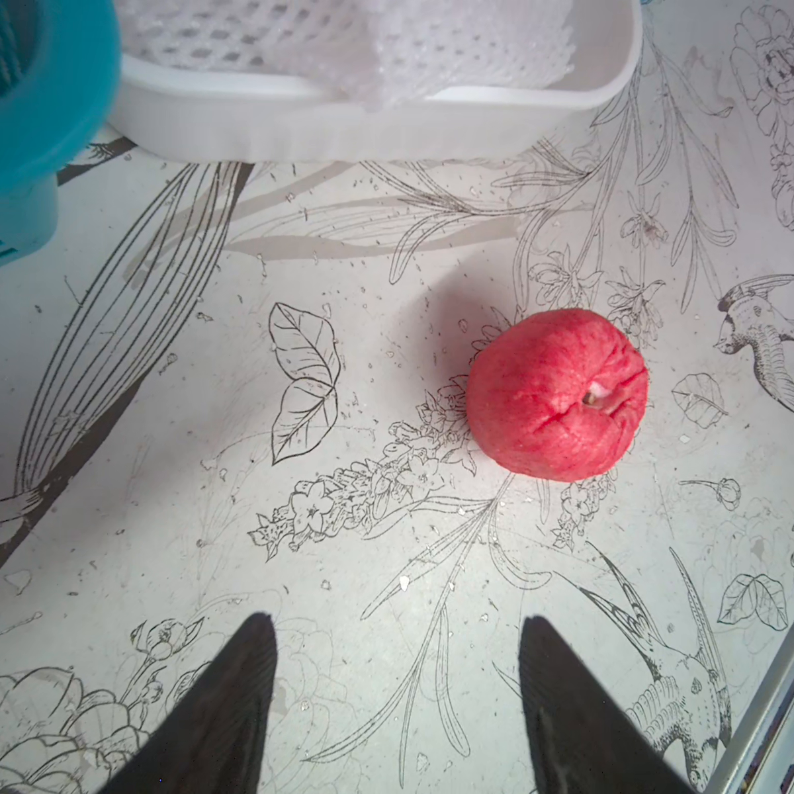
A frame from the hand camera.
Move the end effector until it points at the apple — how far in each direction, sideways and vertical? right by 5.8cm / up by 1.2cm
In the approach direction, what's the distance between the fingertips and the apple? approximately 8.6cm
